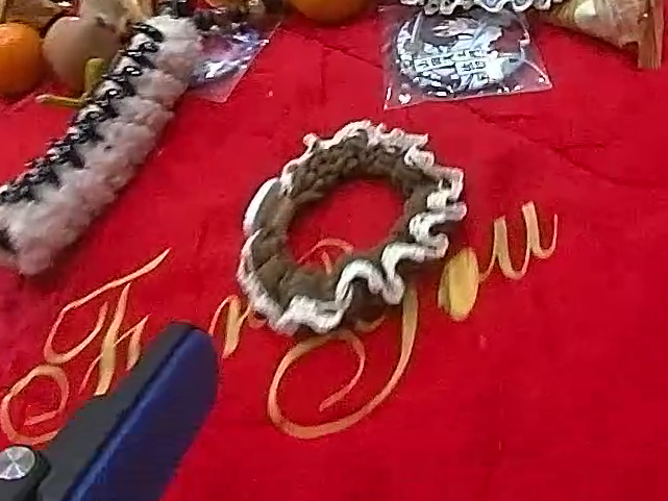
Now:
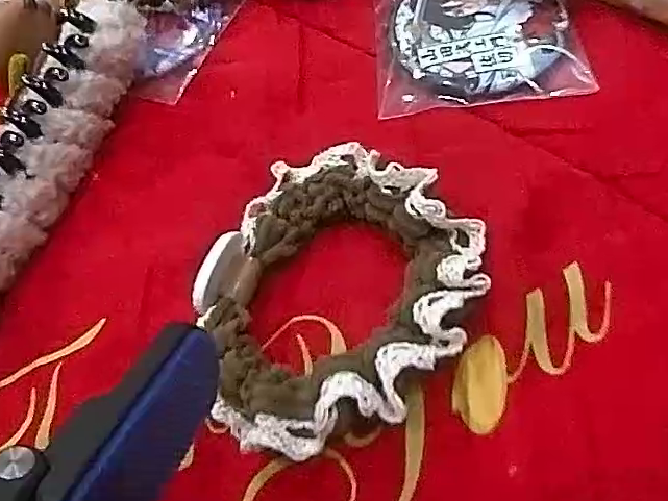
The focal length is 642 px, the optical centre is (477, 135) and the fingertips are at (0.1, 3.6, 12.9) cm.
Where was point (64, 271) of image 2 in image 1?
[131, 219]
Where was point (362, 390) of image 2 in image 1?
[371, 273]
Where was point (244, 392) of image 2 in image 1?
[283, 284]
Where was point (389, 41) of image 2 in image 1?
[391, 55]
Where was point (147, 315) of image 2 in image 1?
[202, 247]
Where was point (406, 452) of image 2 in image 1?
[403, 331]
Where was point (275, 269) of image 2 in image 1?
[305, 208]
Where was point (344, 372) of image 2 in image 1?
[358, 262]
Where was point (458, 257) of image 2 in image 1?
[442, 192]
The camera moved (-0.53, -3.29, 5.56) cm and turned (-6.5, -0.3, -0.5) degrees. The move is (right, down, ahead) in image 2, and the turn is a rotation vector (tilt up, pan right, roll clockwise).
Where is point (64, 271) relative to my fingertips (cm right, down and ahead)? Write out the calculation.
Match in image 1: (131, 219)
Lens distortion: too large to triangulate
Depth by eye ≈ 15.2 cm
Right of the camera ≈ -11.8 cm
Down from the camera ≈ 3.8 cm
Offset = (right, down, depth) − fingertips = (-11.8, 3.8, 15.2) − (0.1, 3.6, 12.9) = (-11.9, 0.2, 2.3) cm
Between the fingers? no
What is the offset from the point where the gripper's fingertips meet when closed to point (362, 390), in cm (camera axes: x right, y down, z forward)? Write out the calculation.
Match in image 1: (371, 273)
Lens distortion: large, but it has little effect on this depth
Corrected for the turn = (371, 273) rotated by (6.5, 0.3, 0.5) degrees = (375, 197)
Shift in y = 197 − 390 = -193 px
Pixels from centre = 197 − 135 = 62 px
Depth = (focal length × move down − pixels from centre × move ahead) ÷ shift = (642 × (-3.29) − 62 × 5.56) ÷ (-193) = (-2112.18 − 344.72) ÷ (-193) = -2456.9 ÷ (-193) = 12.7 cm
Right of the camera ≈ -2.4 cm
Down from the camera ≈ 5.4 cm
Offset = (right, down, depth) − fingertips = (-2.4, 5.4, 12.7) − (0.1, 3.6, 12.9) = (-2.5, 1.8, -0.2) cm
Between the fingers? maybe
